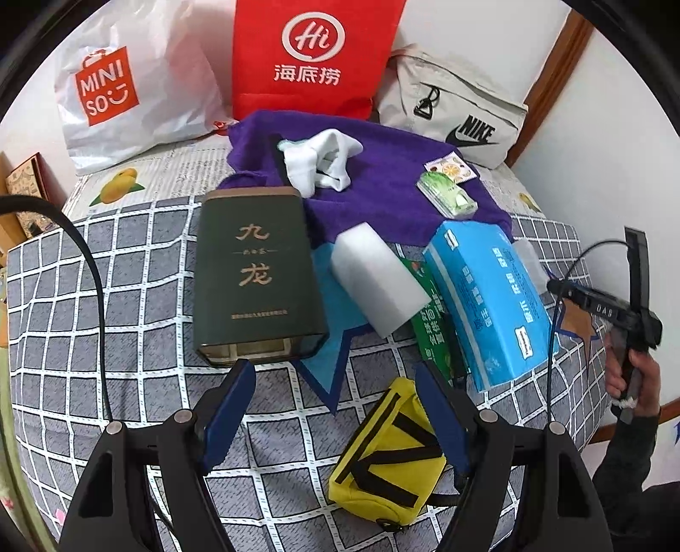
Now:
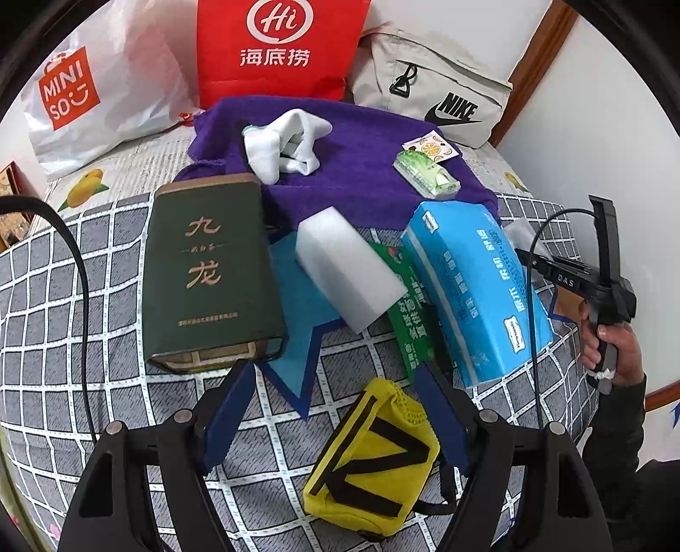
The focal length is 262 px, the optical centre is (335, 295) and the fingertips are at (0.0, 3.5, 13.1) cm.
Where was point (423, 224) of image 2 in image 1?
[445, 241]
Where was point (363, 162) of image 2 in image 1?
[389, 181]
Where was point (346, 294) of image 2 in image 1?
[375, 302]
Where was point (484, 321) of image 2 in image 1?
[497, 330]
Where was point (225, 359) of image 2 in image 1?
[261, 355]
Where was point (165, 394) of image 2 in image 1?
[202, 385]
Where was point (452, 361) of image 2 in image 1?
[467, 367]
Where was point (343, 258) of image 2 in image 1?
[374, 269]
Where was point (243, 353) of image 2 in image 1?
[279, 350]
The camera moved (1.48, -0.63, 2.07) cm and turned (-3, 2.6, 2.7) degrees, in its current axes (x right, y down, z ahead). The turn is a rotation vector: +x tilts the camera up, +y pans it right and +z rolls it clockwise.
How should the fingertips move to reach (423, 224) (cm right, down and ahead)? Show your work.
In image 1: (445, 241)
Lens distortion: small
Without the rotation = (445, 241) rotated by (3, -2.6, -2.7) degrees = (430, 223)
Disparity in x = 430 - 423 = 7 px, too small to triangulate
Depth: about 20.9 cm
Right of the camera: about 7.6 cm
Down from the camera: about -6.1 cm
Offset = (right, down, depth) - fingertips = (7.6, -6.1, 20.9) - (0.0, 3.5, 13.1) = (7.6, -9.6, 7.8) cm
Between the fingers? no
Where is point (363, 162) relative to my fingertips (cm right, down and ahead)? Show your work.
In image 1: (389, 181)
Lens distortion: too large to triangulate
Depth: about 28.9 cm
Right of the camera: about 3.4 cm
Down from the camera: about -16.2 cm
Offset = (right, down, depth) - fingertips = (3.4, -16.2, 28.9) - (0.0, 3.5, 13.1) = (3.4, -19.7, 15.8) cm
Between the fingers? no
